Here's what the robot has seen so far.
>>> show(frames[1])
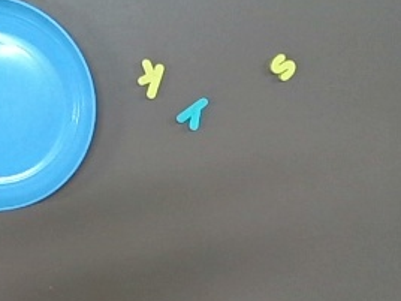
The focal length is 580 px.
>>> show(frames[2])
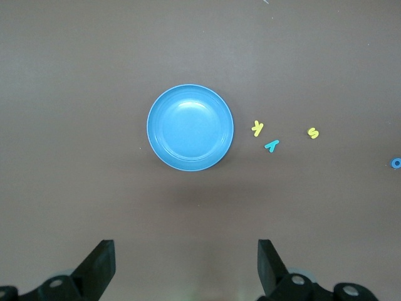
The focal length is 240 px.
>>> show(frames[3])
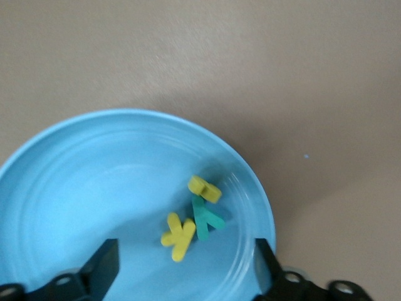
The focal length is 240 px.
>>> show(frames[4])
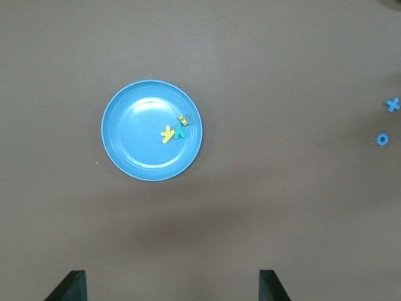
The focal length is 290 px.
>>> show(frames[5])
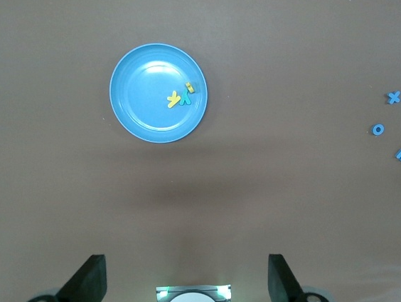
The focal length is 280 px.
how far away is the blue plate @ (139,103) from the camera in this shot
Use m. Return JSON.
{"value_m": 0.585}
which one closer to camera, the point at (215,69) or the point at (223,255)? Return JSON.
{"value": "point at (215,69)"}
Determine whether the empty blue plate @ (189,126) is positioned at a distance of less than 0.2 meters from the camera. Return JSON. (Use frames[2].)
{"value": false}
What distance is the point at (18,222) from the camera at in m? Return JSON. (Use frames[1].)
{"value_m": 0.571}
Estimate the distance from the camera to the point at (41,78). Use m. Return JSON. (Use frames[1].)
{"value_m": 0.551}
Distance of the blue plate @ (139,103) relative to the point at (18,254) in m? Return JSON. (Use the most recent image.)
{"value_m": 0.485}
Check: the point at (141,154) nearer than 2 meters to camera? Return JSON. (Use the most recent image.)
{"value": true}
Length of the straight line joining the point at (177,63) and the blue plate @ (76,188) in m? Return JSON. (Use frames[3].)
{"value_m": 0.115}
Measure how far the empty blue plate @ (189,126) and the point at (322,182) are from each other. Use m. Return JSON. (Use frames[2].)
{"value_m": 0.347}
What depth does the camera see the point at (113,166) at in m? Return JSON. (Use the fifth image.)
{"value_m": 0.625}
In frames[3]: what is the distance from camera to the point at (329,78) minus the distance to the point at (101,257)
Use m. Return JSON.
{"value_m": 0.057}
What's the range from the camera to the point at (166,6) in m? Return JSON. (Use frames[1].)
{"value_m": 0.571}
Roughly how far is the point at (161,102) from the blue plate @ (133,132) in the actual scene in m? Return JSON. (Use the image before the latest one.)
{"value_m": 0.082}
